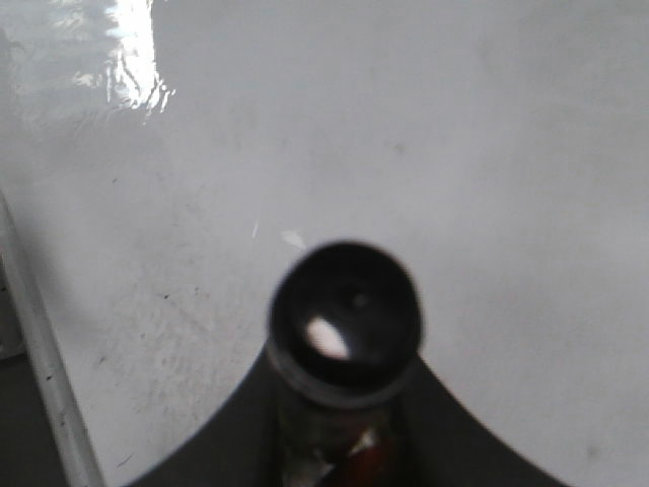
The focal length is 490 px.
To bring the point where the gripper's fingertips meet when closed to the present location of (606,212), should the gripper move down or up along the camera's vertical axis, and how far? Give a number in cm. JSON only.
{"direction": "up", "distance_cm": 4.1}

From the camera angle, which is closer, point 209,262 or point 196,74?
point 209,262

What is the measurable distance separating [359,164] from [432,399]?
0.709 ft

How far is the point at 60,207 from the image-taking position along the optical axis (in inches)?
14.87

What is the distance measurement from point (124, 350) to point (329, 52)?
22.7 centimetres

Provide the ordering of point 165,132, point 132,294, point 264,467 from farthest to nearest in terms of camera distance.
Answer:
point 165,132 > point 132,294 > point 264,467

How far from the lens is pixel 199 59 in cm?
37.2

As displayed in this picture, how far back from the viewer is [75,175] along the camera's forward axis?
385 mm

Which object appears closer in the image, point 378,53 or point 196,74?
point 378,53

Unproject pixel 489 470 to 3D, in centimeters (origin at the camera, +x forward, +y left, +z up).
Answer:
(6.0, -1.9, -2.9)

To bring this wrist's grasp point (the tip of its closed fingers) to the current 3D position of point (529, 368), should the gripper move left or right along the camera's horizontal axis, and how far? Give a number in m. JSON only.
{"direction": "right", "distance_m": 0.086}

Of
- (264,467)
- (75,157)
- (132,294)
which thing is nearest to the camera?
(264,467)

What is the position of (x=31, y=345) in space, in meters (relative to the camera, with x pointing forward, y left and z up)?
(0.334, 0.198, -0.075)

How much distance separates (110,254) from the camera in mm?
341

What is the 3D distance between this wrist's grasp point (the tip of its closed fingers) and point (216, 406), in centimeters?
17.8

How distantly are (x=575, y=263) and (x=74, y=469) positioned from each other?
287 mm

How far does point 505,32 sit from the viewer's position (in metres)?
0.271

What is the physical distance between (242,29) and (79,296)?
0.718ft

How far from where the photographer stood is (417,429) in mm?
72

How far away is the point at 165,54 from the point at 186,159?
0.342 ft

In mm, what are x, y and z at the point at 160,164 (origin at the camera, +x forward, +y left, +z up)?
(353, 119, 48)

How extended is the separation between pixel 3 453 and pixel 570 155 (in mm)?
359

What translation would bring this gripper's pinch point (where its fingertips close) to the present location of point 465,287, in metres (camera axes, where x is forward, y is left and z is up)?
(0.122, -0.065, 0.006)

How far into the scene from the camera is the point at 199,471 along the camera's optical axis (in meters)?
0.065

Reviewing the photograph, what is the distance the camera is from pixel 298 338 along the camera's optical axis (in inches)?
2.93

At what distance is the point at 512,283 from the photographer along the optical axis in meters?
0.231

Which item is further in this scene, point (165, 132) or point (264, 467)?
point (165, 132)
